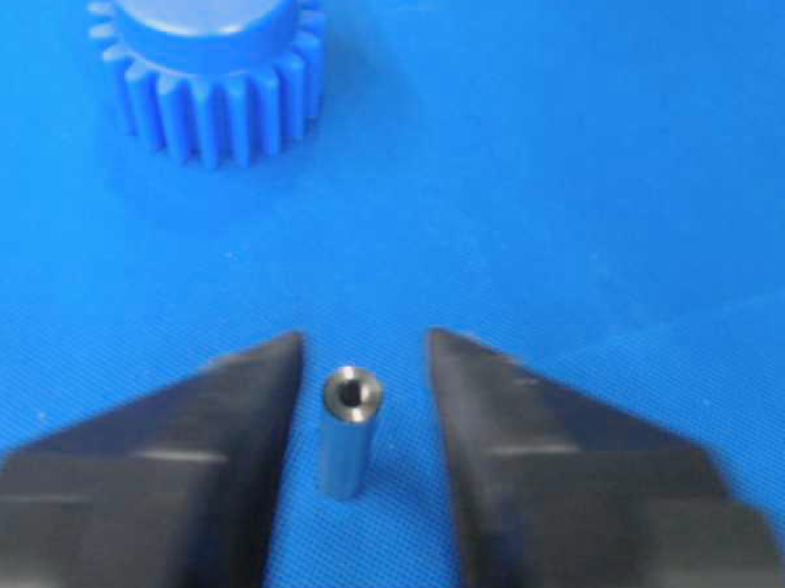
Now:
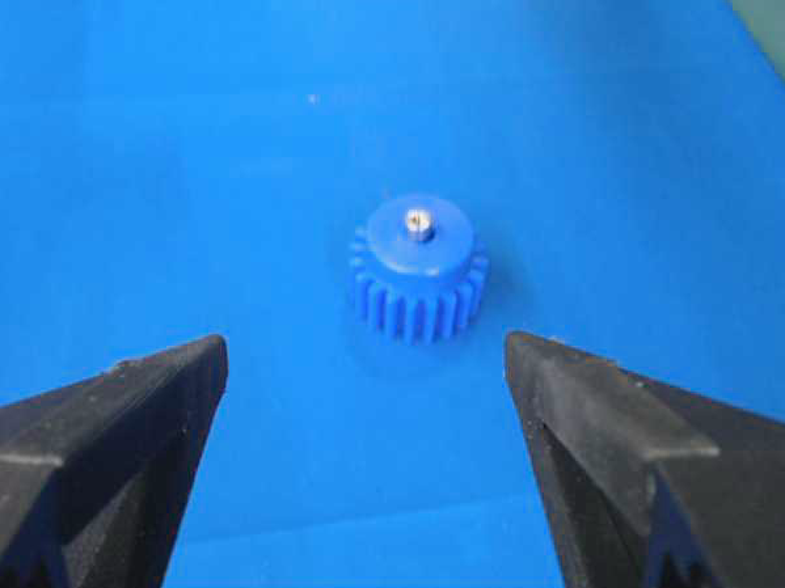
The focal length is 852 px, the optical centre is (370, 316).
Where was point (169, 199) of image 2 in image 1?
out of view
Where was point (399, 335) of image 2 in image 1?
[192, 157]
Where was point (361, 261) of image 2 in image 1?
[109, 29]
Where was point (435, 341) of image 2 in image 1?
[253, 162]
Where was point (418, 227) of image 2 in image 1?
out of view
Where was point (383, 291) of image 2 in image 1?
[151, 75]
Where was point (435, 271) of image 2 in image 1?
[235, 29]
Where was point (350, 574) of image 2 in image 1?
hidden
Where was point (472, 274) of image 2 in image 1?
[301, 39]
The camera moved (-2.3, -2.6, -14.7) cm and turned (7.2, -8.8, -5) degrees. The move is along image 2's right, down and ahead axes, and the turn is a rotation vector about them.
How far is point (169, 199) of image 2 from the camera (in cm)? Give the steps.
In image 1: out of view, so can't triangulate
Depth by eye ≈ 45.0 cm
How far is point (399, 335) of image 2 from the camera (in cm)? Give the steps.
In image 1: (192, 157)
Lens distortion: small
Without the rotation = (192, 157) rotated by (-7.2, 8.8, 5) degrees = (336, 259)
Shift in y = 259 - 335 = -76 px
Pixels from centre = 259 - 316 = -57 px
Depth = (focal length · move down - pixels from centre · move ahead) / shift = (852 · (-2.6) - (-57) · (-14.7)) / (-76) = (-2215.2 - 837.9) / (-76) = -3053.1 / (-76) = 40.2 cm
